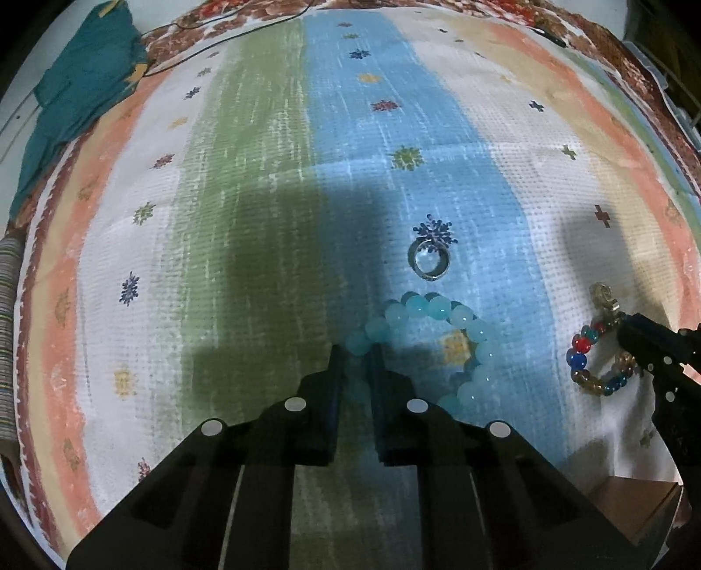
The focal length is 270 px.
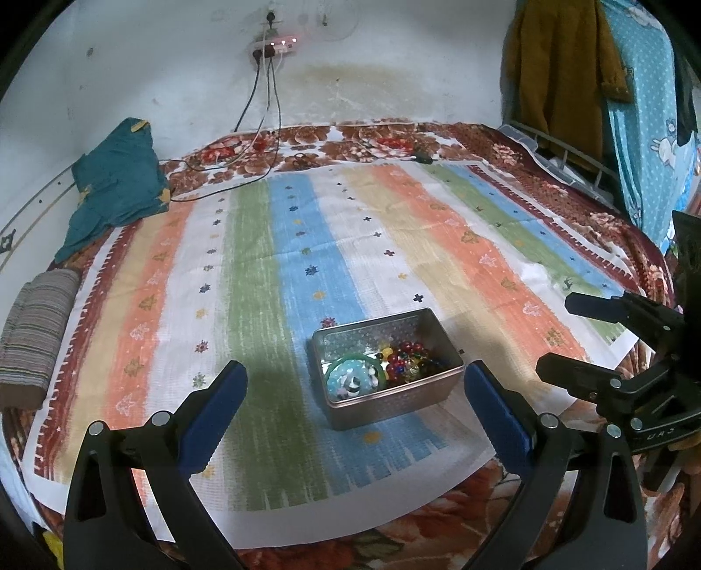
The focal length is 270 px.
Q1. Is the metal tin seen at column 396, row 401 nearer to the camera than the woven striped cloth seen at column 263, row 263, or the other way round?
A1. The metal tin

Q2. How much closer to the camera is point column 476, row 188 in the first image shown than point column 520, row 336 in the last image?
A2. 21.3 centimeters

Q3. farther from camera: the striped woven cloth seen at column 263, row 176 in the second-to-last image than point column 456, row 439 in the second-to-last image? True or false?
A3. True

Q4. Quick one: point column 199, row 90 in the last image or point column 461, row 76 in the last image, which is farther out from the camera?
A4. Point column 461, row 76 in the last image

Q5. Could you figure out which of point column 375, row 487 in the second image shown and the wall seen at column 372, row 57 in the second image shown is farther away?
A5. The wall seen at column 372, row 57 in the second image shown

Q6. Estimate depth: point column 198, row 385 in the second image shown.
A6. About 28.6 centimeters

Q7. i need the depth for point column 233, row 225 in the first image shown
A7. About 14.3 centimeters

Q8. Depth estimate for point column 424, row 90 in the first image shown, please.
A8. About 17.5 centimeters

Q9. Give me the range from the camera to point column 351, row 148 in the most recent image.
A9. About 90.1 centimeters

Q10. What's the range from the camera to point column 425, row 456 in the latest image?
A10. About 21.6 centimeters

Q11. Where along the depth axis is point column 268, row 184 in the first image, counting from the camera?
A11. About 15.2 centimeters

